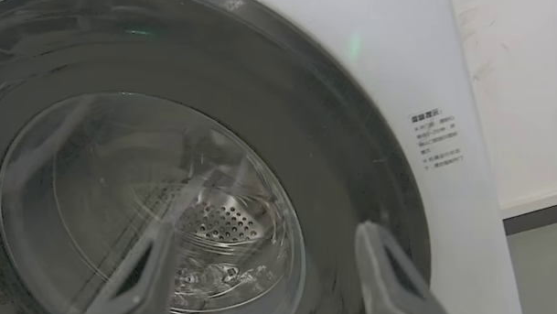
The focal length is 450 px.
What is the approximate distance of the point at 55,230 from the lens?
46.7cm

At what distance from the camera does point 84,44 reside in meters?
0.339

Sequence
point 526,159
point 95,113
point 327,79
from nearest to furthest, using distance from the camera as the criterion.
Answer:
point 327,79 < point 95,113 < point 526,159

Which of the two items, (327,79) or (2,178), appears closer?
(327,79)

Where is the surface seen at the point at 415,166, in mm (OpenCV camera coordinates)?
(107, 8, 364)

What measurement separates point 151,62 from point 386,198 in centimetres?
19.6

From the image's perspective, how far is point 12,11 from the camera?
33.6 centimetres

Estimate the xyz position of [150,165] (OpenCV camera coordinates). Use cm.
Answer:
(-12.3, 0.8, 43.4)

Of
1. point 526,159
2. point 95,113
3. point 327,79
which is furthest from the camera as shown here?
point 526,159

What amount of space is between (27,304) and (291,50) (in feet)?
1.260

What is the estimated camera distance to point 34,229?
45.5 centimetres

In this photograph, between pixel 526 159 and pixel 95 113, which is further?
pixel 526 159

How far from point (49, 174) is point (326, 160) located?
28.1cm

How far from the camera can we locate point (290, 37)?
1.000 feet

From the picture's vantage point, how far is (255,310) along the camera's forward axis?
45.8 cm

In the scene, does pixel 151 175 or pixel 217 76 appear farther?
pixel 151 175

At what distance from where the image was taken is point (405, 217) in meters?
0.329

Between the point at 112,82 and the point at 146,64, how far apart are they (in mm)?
36

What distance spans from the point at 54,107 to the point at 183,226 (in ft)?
0.528

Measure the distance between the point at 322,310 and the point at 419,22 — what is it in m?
0.245

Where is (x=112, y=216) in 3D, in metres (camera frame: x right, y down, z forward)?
(-0.174, 0.062, 0.464)

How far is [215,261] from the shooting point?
0.467 m

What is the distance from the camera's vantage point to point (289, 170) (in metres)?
0.353
